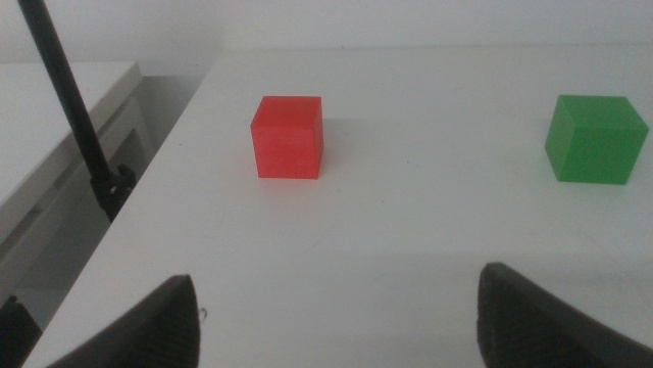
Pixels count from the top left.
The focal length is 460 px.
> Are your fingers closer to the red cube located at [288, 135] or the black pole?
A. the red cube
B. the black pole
A. the red cube
